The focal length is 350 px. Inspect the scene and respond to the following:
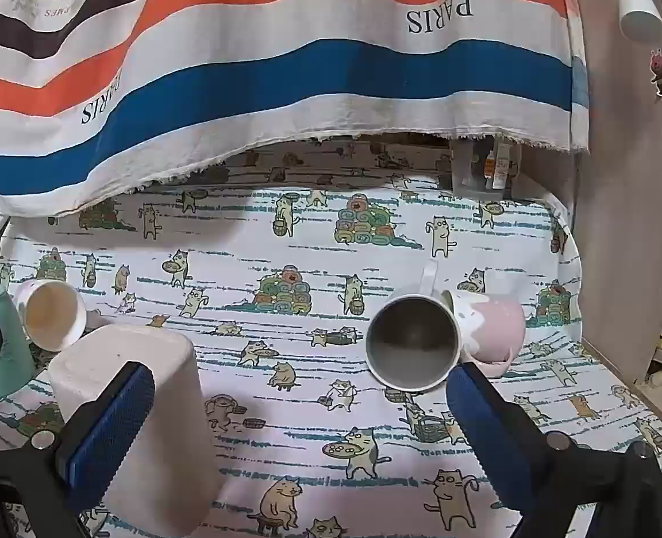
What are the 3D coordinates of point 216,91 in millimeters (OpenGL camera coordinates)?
(-120, 192, -331)

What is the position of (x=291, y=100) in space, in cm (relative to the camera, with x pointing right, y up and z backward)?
(-4.2, 19.1, -36.7)

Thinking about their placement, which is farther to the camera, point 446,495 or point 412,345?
point 412,345

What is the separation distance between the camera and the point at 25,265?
1.448 ft

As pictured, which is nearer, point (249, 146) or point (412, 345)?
point (412, 345)

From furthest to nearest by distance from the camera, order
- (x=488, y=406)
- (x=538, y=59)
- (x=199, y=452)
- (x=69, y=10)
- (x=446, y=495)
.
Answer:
(x=69, y=10) → (x=538, y=59) → (x=446, y=495) → (x=199, y=452) → (x=488, y=406)

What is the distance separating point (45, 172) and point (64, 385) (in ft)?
1.45

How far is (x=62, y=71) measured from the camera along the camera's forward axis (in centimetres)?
36.1

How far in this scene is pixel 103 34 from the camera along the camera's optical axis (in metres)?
0.34

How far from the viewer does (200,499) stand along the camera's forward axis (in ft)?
0.50

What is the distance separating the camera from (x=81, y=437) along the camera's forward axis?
0.198ft

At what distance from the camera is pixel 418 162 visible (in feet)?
1.84

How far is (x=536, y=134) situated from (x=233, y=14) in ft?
1.24

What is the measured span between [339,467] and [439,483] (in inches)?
2.64

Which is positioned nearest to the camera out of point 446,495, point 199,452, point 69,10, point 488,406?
point 488,406

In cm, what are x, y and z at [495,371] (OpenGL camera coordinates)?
(16.0, -9.9, -30.6)

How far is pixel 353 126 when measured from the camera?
0.36 metres

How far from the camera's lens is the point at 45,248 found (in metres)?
0.45

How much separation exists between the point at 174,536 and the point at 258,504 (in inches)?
2.11

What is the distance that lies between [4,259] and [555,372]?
32.33 inches

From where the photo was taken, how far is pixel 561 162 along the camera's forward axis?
42.4cm

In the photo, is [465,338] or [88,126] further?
[88,126]

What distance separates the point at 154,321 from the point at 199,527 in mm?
295
